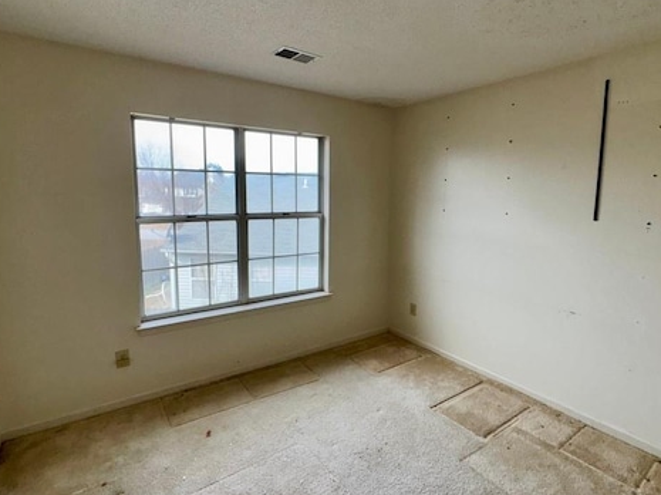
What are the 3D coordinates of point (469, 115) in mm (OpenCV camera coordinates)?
(1112, -1051, 2794)

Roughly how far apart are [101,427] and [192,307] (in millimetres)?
864

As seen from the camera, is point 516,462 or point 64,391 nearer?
point 516,462

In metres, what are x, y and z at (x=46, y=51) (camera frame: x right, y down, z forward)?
(-1.56, -1.08, 2.01)

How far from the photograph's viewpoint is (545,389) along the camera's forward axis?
8.16ft

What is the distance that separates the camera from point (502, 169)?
2.61m

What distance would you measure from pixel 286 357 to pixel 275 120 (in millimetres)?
1948

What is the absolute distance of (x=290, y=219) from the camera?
10.2 ft

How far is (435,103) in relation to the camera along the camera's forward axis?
10.0 ft

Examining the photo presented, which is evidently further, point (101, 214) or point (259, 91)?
point (259, 91)

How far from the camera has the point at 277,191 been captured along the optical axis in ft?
9.93

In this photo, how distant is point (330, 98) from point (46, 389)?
9.24 ft

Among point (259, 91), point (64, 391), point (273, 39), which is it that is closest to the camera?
point (273, 39)

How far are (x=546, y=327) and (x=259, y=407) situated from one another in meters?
2.01

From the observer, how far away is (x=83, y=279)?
89.2 inches

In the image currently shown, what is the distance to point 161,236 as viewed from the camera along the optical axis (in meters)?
2.56

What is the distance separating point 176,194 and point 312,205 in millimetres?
1133

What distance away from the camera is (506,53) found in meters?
2.04

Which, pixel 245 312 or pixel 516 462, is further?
pixel 245 312

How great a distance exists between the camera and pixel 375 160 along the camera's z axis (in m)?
3.43

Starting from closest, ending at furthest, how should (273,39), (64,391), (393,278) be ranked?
(273,39), (64,391), (393,278)

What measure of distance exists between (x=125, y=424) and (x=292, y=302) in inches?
53.7

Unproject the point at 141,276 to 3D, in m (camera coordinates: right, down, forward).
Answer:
(-1.26, 0.19, 2.48)
